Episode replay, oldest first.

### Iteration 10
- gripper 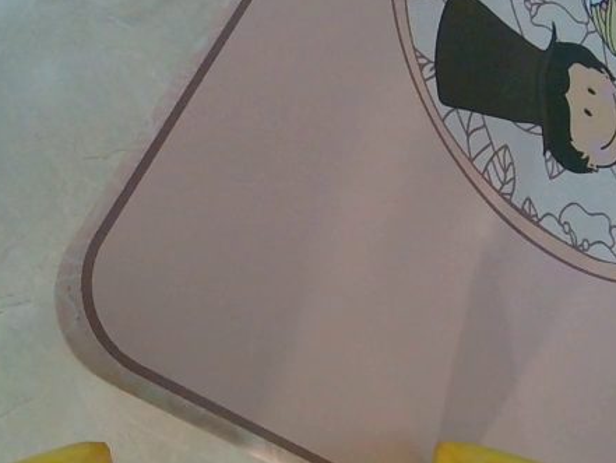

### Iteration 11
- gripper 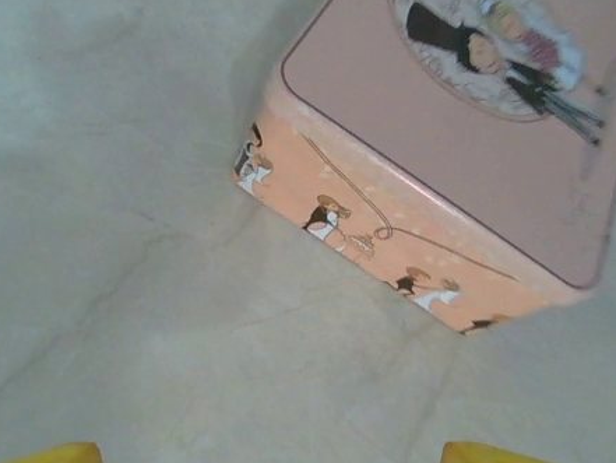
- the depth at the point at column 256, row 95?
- I'd estimate 34.0 cm.
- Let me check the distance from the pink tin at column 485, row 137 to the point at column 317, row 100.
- Around 8.7 cm.
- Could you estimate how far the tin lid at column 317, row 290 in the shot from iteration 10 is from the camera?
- The tin lid at column 317, row 290 in the shot from iteration 10 sits about 10.4 cm away.
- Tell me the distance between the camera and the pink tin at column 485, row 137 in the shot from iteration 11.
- 27.2 cm or so.
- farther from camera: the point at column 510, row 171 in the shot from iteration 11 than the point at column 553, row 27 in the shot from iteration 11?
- no
